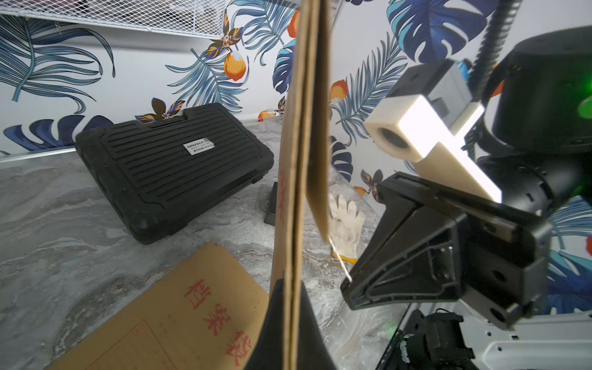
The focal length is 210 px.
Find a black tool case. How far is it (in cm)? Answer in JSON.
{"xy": [173, 167], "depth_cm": 45.1}
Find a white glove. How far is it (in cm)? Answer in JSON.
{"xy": [345, 221], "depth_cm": 62.1}
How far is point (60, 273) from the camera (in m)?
0.337
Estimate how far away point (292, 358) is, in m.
0.059
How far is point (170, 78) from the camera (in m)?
0.529
